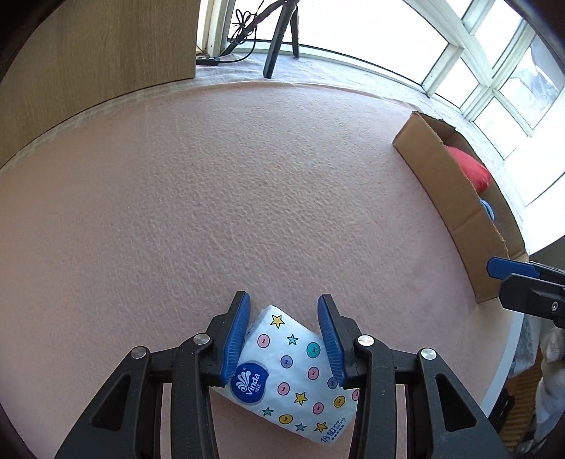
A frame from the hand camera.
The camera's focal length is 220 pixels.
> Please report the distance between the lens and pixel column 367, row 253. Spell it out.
sixteen centimetres
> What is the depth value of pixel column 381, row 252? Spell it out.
seventeen centimetres
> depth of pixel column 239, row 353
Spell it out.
nine centimetres
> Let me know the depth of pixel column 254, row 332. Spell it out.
nine centimetres
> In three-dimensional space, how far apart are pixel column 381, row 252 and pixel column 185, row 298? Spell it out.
fifteen centimetres
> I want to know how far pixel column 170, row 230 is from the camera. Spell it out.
thirteen centimetres
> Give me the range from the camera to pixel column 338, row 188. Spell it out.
eighteen centimetres
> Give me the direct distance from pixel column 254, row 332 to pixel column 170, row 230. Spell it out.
nine centimetres
